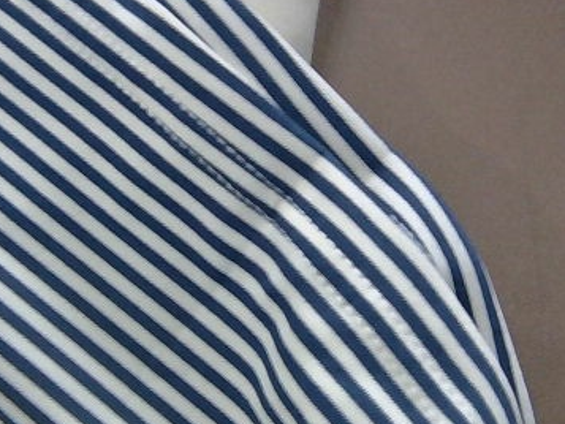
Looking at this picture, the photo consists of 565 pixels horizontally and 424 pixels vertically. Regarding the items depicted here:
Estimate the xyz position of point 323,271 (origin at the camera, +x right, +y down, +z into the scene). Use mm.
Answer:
(9, 13, 156)

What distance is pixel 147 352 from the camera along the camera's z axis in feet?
0.538

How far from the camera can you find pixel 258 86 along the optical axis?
16.9 centimetres

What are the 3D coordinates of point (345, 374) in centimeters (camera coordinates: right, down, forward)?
(1.3, 3.3, 14.8)

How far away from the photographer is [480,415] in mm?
146

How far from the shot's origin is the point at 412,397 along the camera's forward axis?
0.146 m

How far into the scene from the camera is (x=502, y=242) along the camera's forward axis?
0.175 meters

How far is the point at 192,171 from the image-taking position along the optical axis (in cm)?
16.6

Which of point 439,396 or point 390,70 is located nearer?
point 439,396

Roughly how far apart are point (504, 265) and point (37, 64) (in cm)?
12.0

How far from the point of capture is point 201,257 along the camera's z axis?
0.541 feet

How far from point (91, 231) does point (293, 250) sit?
4.8 cm

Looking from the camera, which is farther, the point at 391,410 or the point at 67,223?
the point at 67,223

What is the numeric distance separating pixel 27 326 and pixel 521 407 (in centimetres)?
10.9

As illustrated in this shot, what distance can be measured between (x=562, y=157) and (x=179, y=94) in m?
0.091

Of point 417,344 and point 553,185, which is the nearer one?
point 417,344

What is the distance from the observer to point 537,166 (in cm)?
17.7

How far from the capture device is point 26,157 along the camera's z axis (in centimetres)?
17.1

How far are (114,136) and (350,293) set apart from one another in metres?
0.066

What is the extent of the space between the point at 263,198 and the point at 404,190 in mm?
31

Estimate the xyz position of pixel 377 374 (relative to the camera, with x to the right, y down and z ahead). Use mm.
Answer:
(19, 33, 147)
